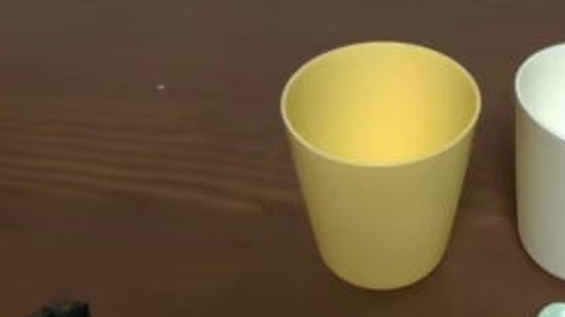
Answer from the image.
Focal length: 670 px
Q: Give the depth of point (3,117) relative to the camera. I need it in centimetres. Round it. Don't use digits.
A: Forty-one centimetres.
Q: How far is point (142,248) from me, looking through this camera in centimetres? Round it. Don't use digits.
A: Thirty-two centimetres.
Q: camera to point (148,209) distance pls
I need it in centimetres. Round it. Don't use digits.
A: Thirty-four centimetres.
